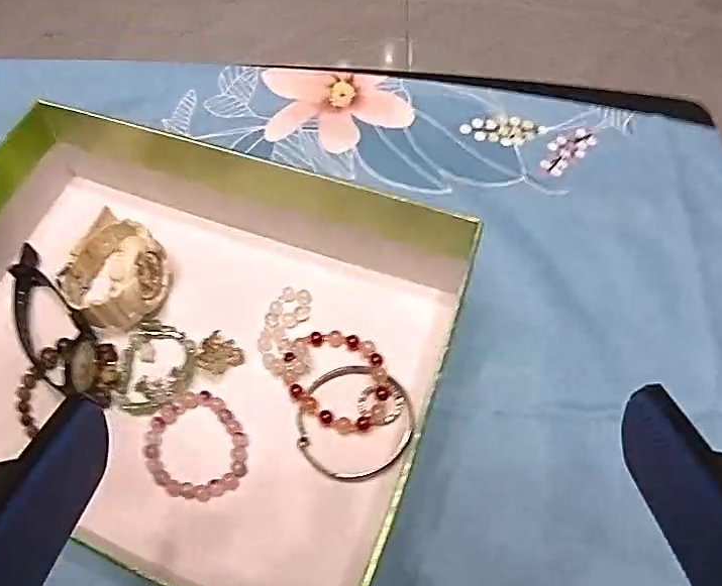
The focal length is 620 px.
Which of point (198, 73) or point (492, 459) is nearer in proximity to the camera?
point (492, 459)

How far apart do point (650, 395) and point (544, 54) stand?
120.4 cm

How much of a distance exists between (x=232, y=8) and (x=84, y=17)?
1.133 ft

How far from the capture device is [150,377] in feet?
1.06

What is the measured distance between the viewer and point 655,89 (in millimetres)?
1120

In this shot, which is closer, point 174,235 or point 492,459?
point 492,459

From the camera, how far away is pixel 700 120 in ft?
1.45

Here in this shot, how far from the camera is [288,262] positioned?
36.2 centimetres

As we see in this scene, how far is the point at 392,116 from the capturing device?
42.7cm

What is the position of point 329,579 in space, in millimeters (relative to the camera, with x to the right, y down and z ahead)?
(-15, 138, 276)

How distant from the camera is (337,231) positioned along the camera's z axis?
0.34m

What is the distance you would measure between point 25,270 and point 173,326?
102 millimetres

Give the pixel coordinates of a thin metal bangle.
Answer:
(359,420)

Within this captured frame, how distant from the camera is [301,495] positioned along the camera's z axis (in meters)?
0.30

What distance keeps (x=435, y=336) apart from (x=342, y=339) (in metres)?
0.05

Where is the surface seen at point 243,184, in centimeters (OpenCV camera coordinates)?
(-6.4, -5.8, 33.0)

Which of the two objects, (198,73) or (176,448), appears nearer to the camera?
(176,448)

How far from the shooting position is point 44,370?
32.1 centimetres
